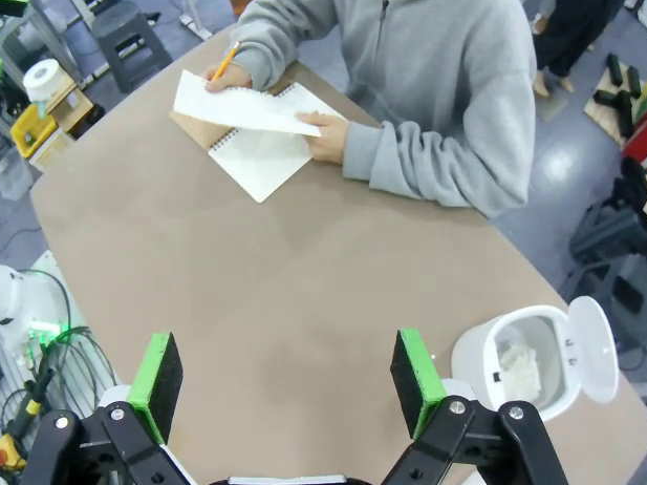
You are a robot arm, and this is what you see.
Work out whether the surface at [174, 377] or the table at [246, 285] is the more distant one. Answer in a sentence.
=> Given the surface at [174, 377] and the table at [246, 285], the farther one from the lens is the table at [246, 285].
What's the camera depth reading for the surface at [215, 181]? A rough figure will do. Answer in a sentence.
=> The distance from the camera to the surface at [215, 181] comes out to 24 in.
I want the one farther from the camera, the surface at [322, 88] or the surface at [481, 198]. Answer in a sentence.
=> Ranking the surface at [322, 88] and the surface at [481, 198] by depth, the farther comes out as the surface at [322, 88].
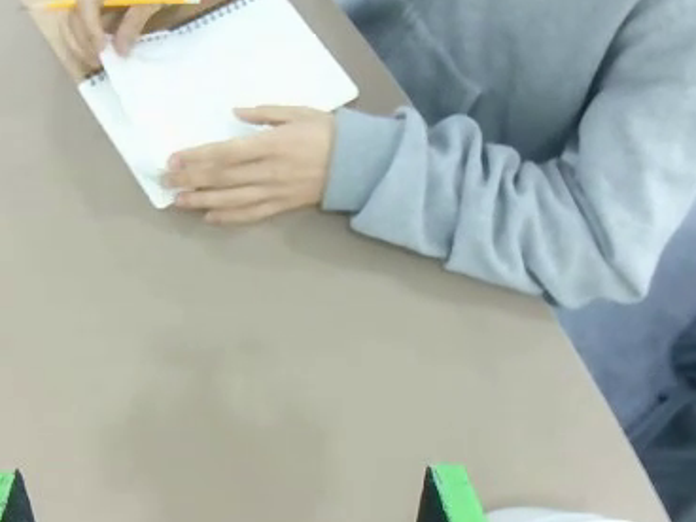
Work out whether the yellow pencil at [133, 2] or the surface at [598, 382] is the more distant one. Answer in a sentence.
=> Given the yellow pencil at [133, 2] and the surface at [598, 382], the farther one from the lens is the surface at [598, 382].
What's the camera depth reading for the table at [210, 364]? A rough figure will do. Answer in a sentence.
=> The distance from the camera to the table at [210, 364] comes out to 21 in.
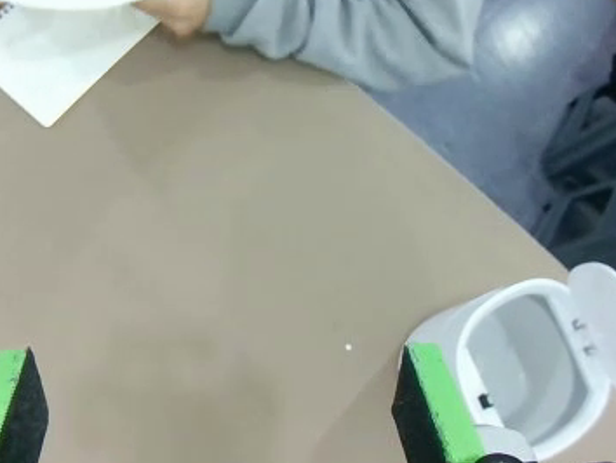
What's the camera depth reading for the surface at [75, 211]? A rough figure will do. Answer in a sentence.
=> The distance from the camera to the surface at [75, 211] comes out to 22 in.
